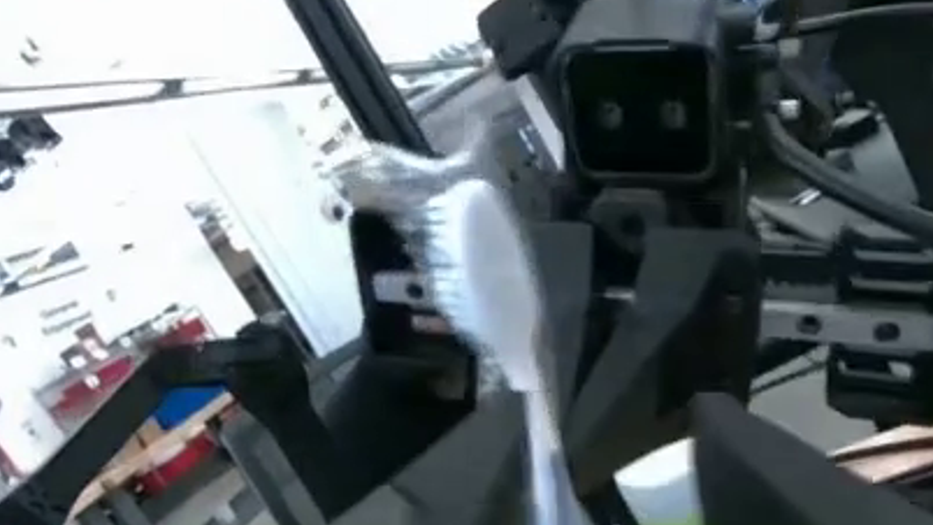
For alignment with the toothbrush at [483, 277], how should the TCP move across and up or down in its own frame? Move 2.0 centimetres to the left and 1.3 centimetres up.
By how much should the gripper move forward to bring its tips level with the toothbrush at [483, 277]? Approximately 2.6 centimetres.
